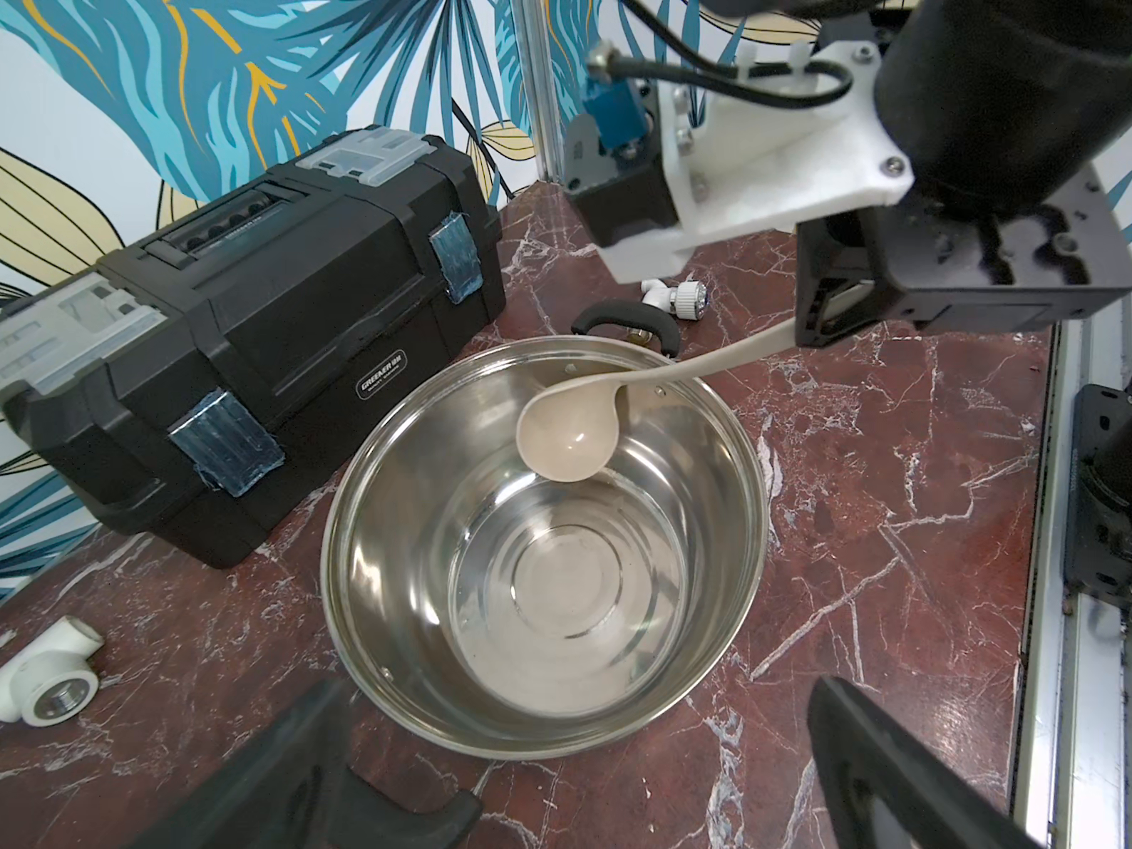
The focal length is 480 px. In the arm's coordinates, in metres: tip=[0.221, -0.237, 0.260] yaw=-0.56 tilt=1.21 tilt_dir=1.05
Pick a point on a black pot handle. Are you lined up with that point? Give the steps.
Black pot handle: pixel (629, 313)
Going straight down, the gripper lands at: (620, 827)
Gap right in the image ≈ 0.029 m
Gap up in the image ≈ 0.284 m
Image right, in the arm's axes = (cos(yaw), sin(yaw)) = (cos(-0.56), sin(-0.56)) = (0.847, -0.531)
Image up, in the arm's axes = (-sin(yaw), cos(yaw)) = (0.531, 0.847)
Move = gap right × image right + gap up × image up = 0.029 × (0.847, -0.531) + 0.284 × (0.531, 0.847) = (0.175, 0.225) m
New position = tip + move = (0.221, -0.237) + (0.175, 0.225) = (0.396, -0.012) m
Distance to move = √(0.175² + 0.225²) = 0.285 m
Lined up (within 0.02 m)? 0.285 ≥ 0.02, so no
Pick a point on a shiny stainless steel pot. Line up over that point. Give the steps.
Shiny stainless steel pot: pixel (533, 607)
Going straight down, the gripper lands at: (620, 827)
Gap right in the image ≈ -0.059 m
Gap up in the image ≈ 0.124 m
Image right, in the arm's axes = (cos(yaw), sin(yaw)) = (cos(-0.56), sin(-0.56)) = (0.847, -0.531)
Image up, in the arm's axes = (-sin(yaw), cos(yaw)) = (0.531, 0.847)
Move = gap right × image right + gap up × image up = -0.059 × (0.847, -0.531) + 0.124 × (0.531, 0.847) = (0.016, 0.136) m
New position = tip + move = (0.221, -0.237) + (0.016, 0.136) = (0.237, -0.101) m
Distance to move = √(0.016² + 0.136²) = 0.137 m
Lined up before the move (within 0.02 m)? 0.137 ≥ 0.02, so no
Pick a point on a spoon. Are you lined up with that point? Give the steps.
Spoon: pixel (567, 425)
Going straight down, the gripper lands at: (620, 827)
Gap right in the image ≈ -0.026 m
Gap up in the image ≈ 0.233 m
Image right, in the arm's axes = (cos(yaw), sin(yaw)) = (cos(-0.56), sin(-0.56)) = (0.847, -0.531)
Image up, in the arm's axes = (-sin(yaw), cos(yaw)) = (0.531, 0.847)
Move = gap right × image right + gap up × image up = -0.026 × (0.847, -0.531) + 0.233 × (0.531, 0.847) = (0.102, 0.211) m
New position = tip + move = (0.221, -0.237) + (0.102, 0.211) = (0.323, -0.026) m
Distance to move = √(0.102² + 0.211²) = 0.234 m
Lined up (within 0.02 m)? 0.234 ≥ 0.02, so no
